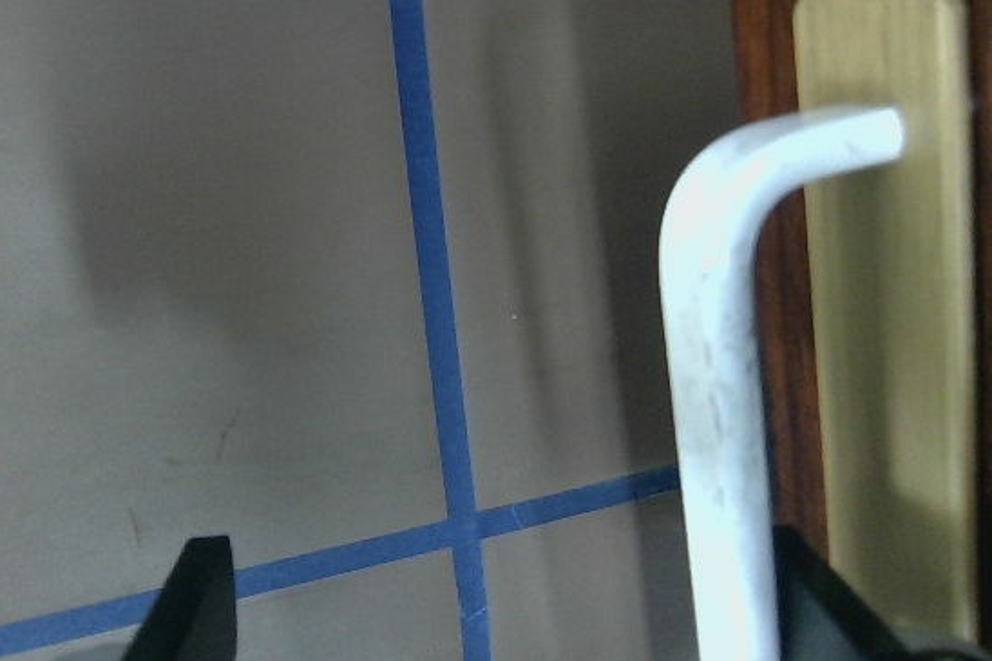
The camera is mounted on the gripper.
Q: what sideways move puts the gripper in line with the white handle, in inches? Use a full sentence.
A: Compared with the fingertips, the white handle sits off to the side by 1.3 in to the right.
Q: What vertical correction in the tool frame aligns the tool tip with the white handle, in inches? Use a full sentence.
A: To bring the jaws onto the white handle vertically in the wrist view, the gripper should travel 2.8 in up.
